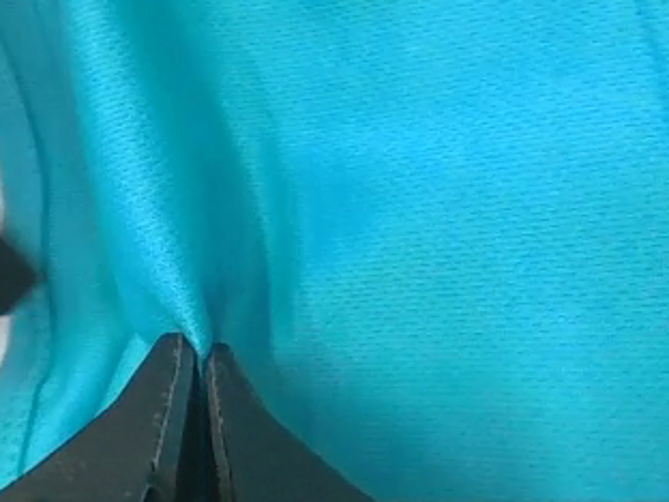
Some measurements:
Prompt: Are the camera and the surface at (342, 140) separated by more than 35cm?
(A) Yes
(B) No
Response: B

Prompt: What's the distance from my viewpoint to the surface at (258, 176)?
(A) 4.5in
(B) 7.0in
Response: B

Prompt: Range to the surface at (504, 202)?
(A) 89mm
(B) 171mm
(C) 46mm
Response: B

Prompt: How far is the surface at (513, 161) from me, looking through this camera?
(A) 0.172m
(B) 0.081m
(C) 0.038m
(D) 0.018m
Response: A

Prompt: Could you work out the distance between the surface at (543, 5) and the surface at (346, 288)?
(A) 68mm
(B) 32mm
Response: A

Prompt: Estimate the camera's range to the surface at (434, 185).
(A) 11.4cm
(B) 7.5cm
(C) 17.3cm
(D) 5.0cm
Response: C

